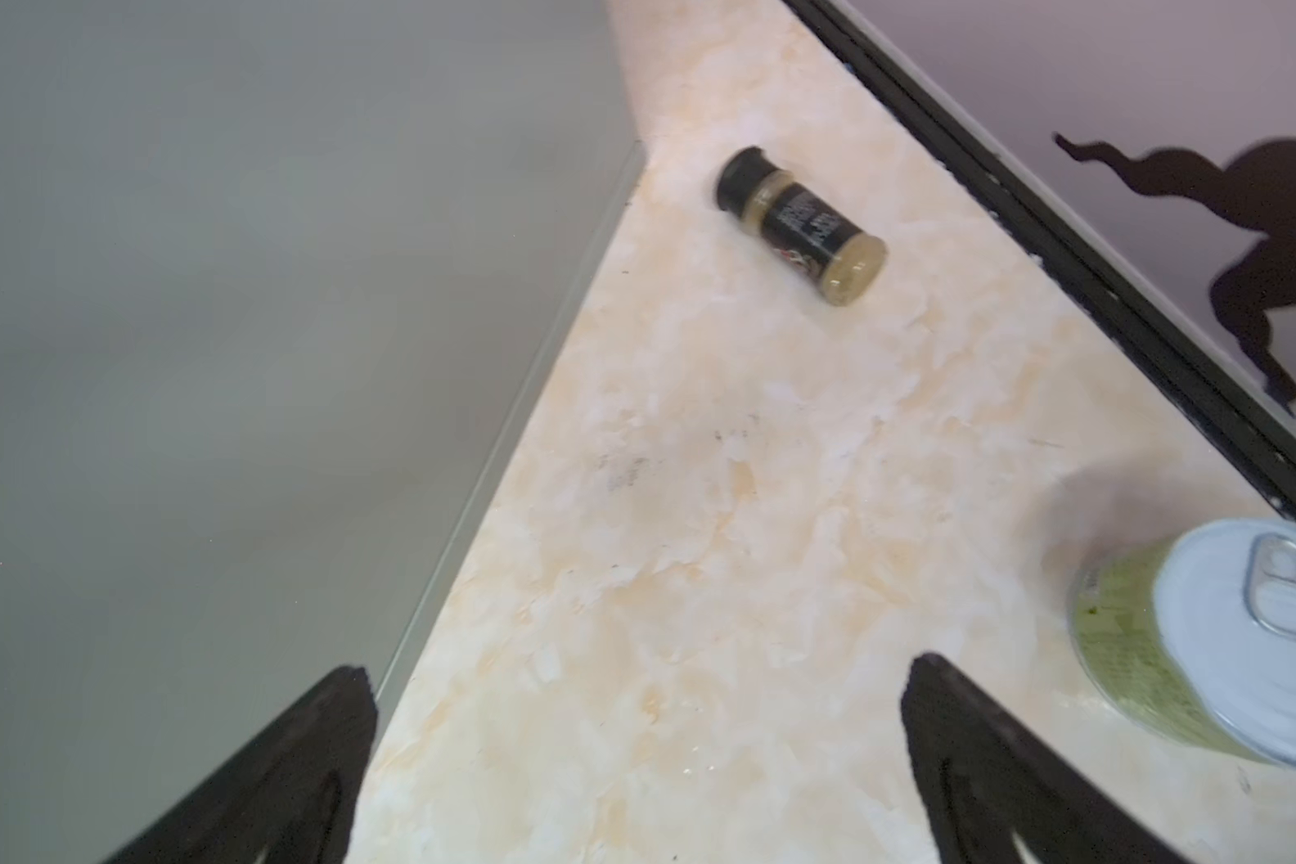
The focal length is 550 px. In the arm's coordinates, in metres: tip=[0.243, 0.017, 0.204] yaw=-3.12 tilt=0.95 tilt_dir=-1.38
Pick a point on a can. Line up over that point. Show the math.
Can: pixel (1250, 639)
Spot straight below the gripper: (724, 673)
Gap right in the image ≈ 0.182 m
Gap up in the image ≈ 0.008 m
Image right, in the arm's axes = (cos(yaw), sin(yaw)) = (cos(-3.12), sin(-3.12)) = (-1.000, -0.022)
Image up, in the arm's axes = (-sin(yaw), cos(yaw)) = (0.022, -1.000)
Move = gap right * image right + gap up * image up = 0.182 * (-1.000, -0.022) + 0.008 * (0.022, -1.000) = (-0.182, -0.012) m
Target = tip + move = (0.243, 0.017) + (-0.182, -0.012) = (0.061, 0.005) m
Length of the move = sqrt((-0.182)^2 + (-0.012)^2) = 0.182 m
Lined up before moving (within 0.02 m)? 0.182 >= 0.02, so no
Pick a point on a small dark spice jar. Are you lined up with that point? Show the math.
Small dark spice jar: pixel (781, 213)
Spot straight below the gripper: (724, 673)
Gap right in the image ≈ 0.055 m
Gap up in the image ≈ 0.223 m
Image right, in the arm's axes = (cos(yaw), sin(yaw)) = (cos(-3.12), sin(-3.12)) = (-1.000, -0.022)
Image up, in the arm's axes = (-sin(yaw), cos(yaw)) = (0.022, -1.000)
Move = gap right * image right + gap up * image up = 0.055 * (-1.000, -0.022) + 0.223 * (0.022, -1.000) = (-0.050, -0.224) m
Target = tip + move = (0.243, 0.017) + (-0.050, -0.224) = (0.193, -0.207) m
Length of the move = sqrt((-0.050)^2 + (-0.224)^2) = 0.230 m
Lined up (within 0.02 m)? 0.230 >= 0.02, so no
